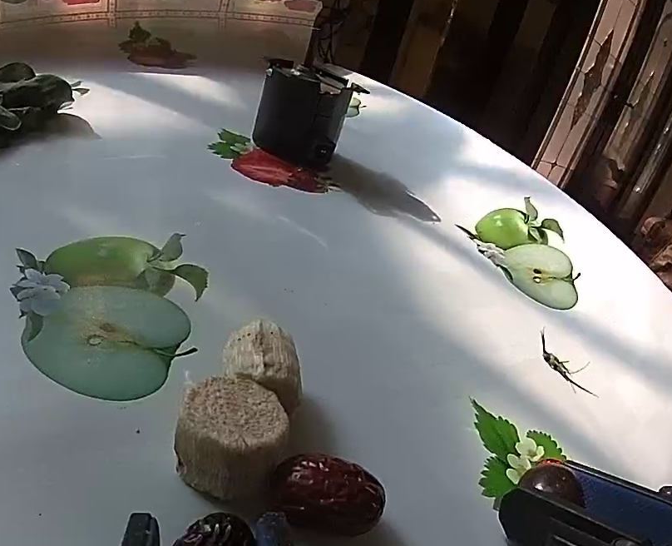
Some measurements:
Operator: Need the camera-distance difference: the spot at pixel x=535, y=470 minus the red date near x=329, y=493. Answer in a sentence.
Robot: The extra depth of the spot at pixel x=535, y=470 over the red date near x=329, y=493 is 3.6 centimetres.
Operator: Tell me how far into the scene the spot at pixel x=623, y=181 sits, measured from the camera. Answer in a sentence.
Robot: The range from the camera to the spot at pixel x=623, y=181 is 290.6 centimetres.
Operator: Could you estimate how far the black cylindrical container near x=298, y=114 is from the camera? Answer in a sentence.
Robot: The estimated depth of the black cylindrical container near x=298, y=114 from the camera is 32.0 centimetres.
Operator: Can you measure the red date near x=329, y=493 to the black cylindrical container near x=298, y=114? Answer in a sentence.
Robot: The distance separating the red date near x=329, y=493 and the black cylindrical container near x=298, y=114 is roughly 25.4 centimetres.
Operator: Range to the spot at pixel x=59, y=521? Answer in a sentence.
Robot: From the viewpoint of this photo, the spot at pixel x=59, y=521 is 10.3 centimetres away.
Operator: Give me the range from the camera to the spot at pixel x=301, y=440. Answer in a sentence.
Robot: The picture puts the spot at pixel x=301, y=440 at a depth of 15.3 centimetres.
